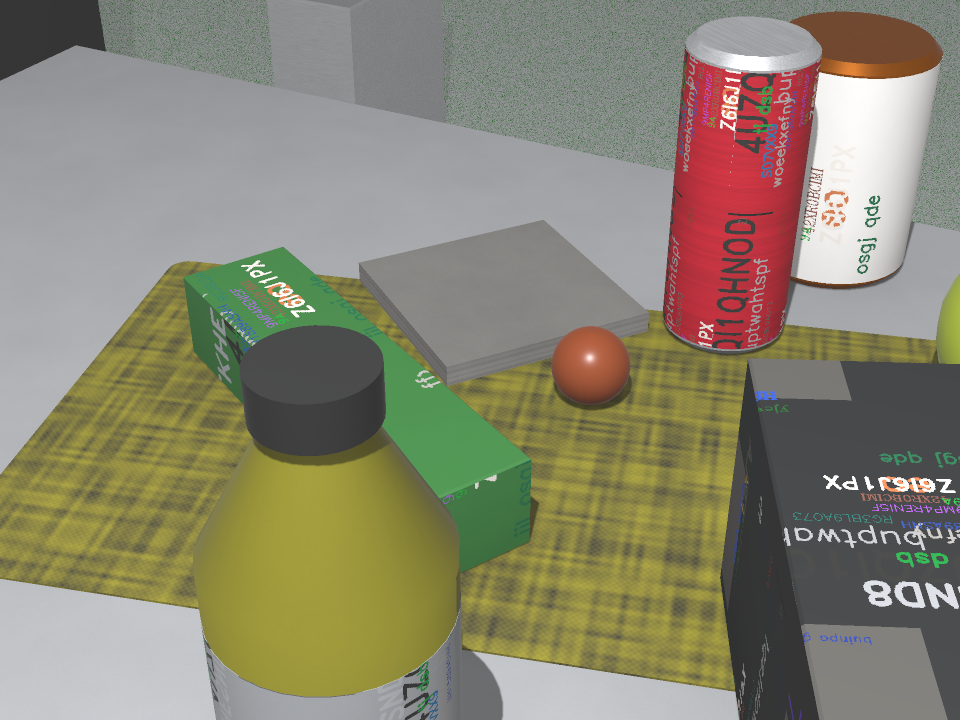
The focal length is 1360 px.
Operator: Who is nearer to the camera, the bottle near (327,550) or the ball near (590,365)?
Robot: It looks like the bottle is nearer.
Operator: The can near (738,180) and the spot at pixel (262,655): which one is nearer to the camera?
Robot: The spot at pixel (262,655) is closer to the camera.
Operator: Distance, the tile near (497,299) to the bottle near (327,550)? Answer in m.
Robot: 0.332 m
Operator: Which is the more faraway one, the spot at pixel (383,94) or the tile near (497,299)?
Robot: It's the spot at pixel (383,94).
